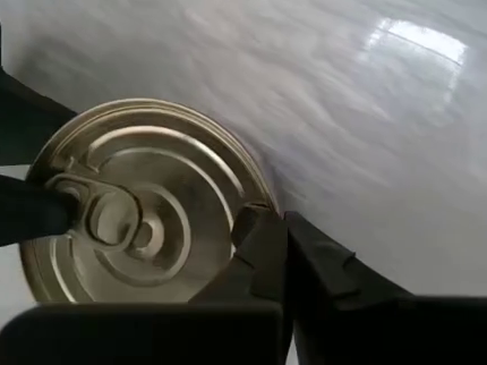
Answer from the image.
| the can camera distance | 11.6 cm |
| offset from gripper axis to the can | left 4.2 cm; up 1.9 cm |
